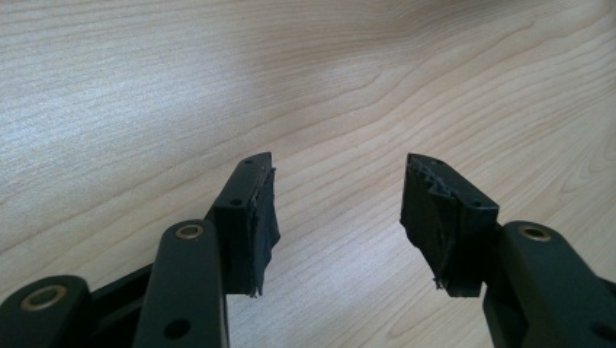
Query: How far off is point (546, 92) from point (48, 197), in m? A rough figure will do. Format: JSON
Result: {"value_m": 0.31}
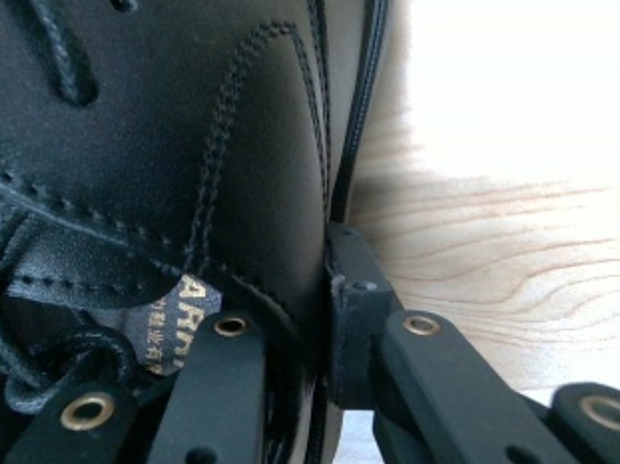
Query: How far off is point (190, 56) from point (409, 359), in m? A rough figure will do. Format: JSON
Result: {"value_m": 0.06}
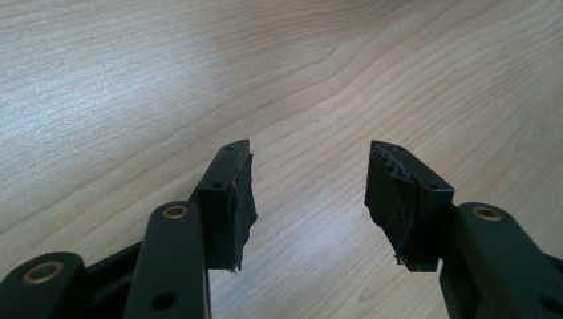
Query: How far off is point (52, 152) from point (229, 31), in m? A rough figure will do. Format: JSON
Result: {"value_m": 0.08}
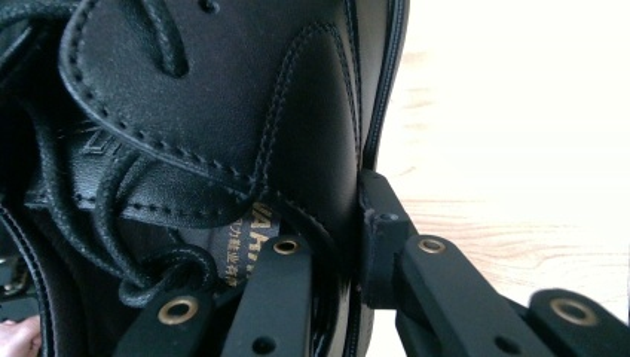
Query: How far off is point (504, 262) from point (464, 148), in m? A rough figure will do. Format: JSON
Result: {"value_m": 0.10}
